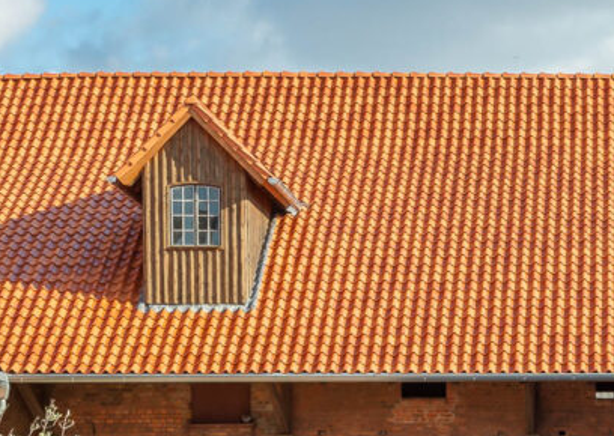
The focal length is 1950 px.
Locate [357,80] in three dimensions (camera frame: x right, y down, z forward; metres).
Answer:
(0.83, -2.27, 32.34)

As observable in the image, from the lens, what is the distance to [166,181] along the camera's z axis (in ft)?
91.1

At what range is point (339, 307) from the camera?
27089 millimetres

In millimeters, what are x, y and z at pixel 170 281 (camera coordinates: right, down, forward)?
(-1920, 902, 27532)

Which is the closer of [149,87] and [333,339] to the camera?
[333,339]

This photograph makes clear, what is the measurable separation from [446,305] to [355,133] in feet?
16.0

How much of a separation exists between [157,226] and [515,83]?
758cm

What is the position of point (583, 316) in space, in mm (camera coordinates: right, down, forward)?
(3787, 1352, 26777)

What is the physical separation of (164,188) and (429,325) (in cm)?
429

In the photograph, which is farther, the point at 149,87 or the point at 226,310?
the point at 149,87

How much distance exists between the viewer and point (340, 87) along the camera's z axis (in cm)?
3218

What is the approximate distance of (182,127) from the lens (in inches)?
1093

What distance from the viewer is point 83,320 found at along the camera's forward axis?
2707cm

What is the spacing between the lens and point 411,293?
89.6 ft

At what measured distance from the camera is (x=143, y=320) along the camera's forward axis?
27177 millimetres

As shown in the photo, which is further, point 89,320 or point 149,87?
point 149,87

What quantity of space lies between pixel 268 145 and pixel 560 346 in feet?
22.0

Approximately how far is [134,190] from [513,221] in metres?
5.58

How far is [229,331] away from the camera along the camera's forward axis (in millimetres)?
26847

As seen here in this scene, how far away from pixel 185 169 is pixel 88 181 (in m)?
2.72

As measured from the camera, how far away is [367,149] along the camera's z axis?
3059 centimetres
